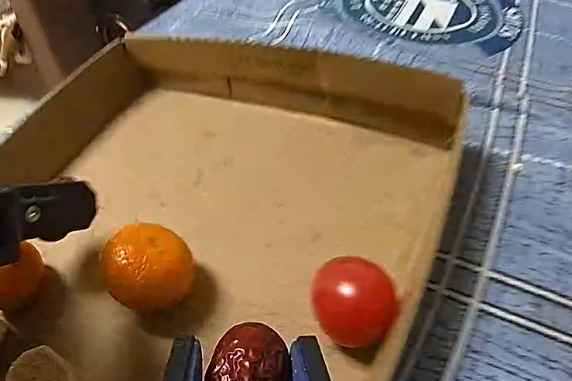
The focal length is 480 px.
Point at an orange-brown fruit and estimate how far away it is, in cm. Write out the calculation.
Location: (145, 259)
Endpoints: (100, 267), (194, 267)
Size in pixels = 194 - 100 = 94 px
Real size ≈ 3.5 cm
Depth = focal length · real size / size in pixels = 480 · 3.5 / 94 = 17.9 cm
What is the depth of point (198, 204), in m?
0.218
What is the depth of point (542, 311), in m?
0.154
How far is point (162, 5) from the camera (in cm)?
121.4
